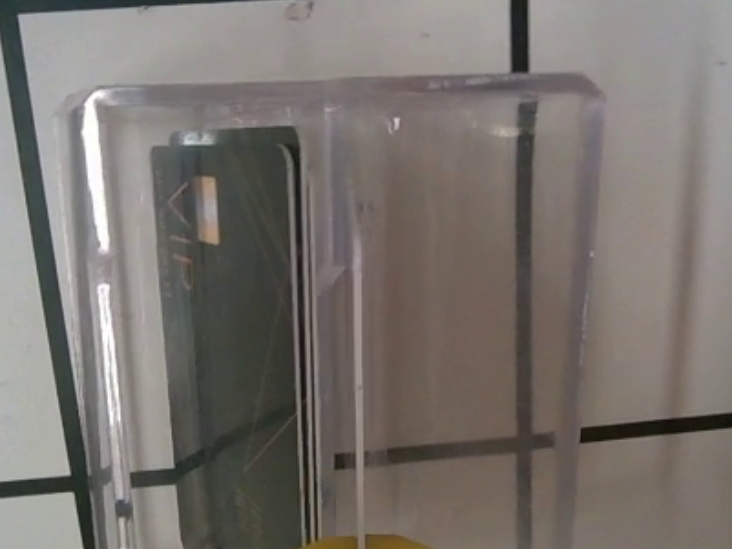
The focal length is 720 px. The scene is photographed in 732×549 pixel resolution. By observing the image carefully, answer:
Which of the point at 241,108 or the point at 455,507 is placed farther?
the point at 455,507

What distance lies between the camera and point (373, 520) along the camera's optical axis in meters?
0.164

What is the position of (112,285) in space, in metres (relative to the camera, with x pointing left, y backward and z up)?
(0.053, -0.148, -0.002)

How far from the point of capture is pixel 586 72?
15.1 cm

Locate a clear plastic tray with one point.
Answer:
(568,320)

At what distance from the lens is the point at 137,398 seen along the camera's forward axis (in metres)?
0.153

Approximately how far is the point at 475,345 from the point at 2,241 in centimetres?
10.2

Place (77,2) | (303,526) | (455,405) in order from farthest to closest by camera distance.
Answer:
(455,405)
(77,2)
(303,526)

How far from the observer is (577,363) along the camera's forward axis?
163 millimetres

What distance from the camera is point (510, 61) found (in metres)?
0.149

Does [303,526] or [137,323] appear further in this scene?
[137,323]

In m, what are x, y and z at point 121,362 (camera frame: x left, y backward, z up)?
(0.052, -0.151, -0.019)

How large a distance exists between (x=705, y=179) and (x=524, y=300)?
47 mm

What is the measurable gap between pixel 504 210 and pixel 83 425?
0.102 m

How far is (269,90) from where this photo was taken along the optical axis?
0.145 meters

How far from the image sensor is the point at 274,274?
98 mm

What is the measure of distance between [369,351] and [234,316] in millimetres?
53

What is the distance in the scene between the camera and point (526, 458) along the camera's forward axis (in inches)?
6.52
